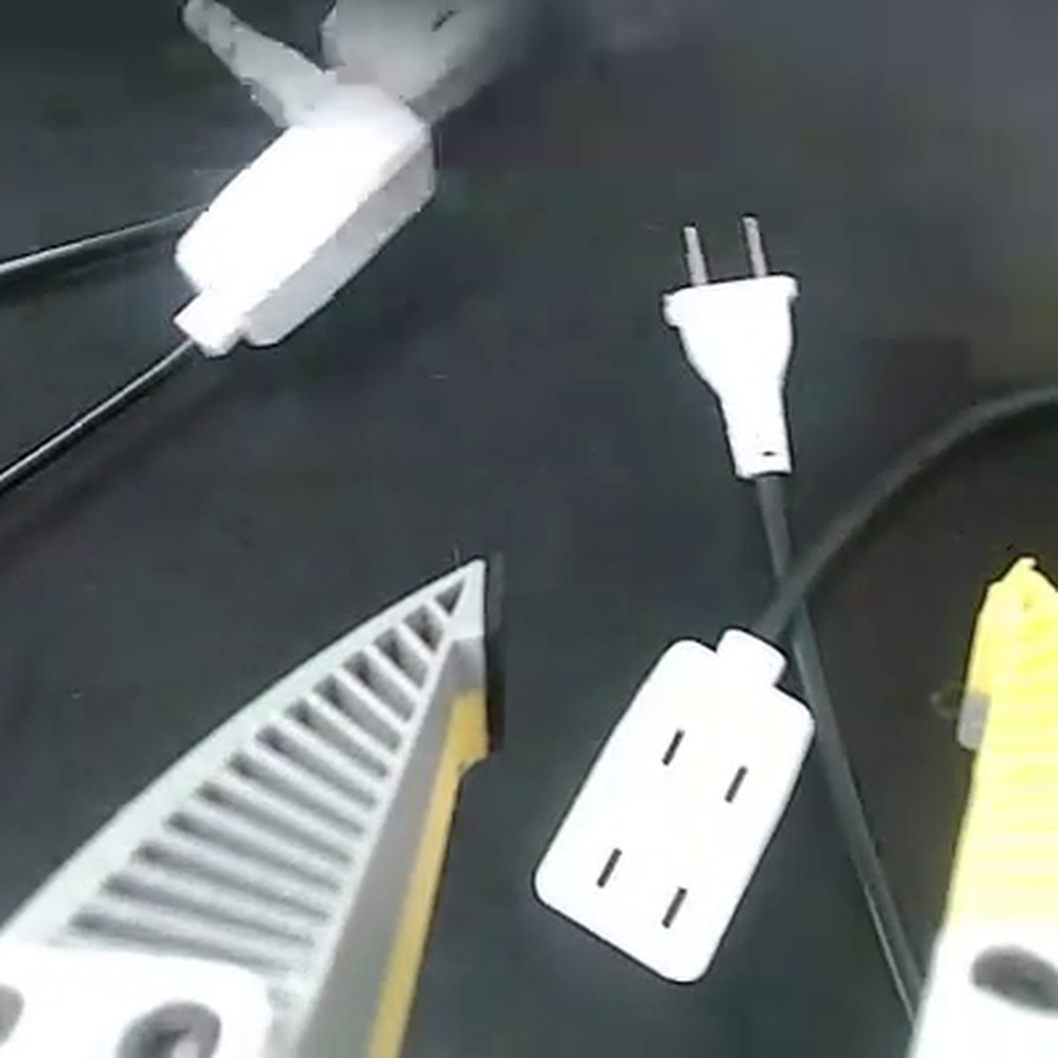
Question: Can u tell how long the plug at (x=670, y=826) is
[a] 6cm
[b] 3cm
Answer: a

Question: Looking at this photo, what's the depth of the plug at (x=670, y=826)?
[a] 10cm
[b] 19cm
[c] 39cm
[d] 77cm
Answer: b

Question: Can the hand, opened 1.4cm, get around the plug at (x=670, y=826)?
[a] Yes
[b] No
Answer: b

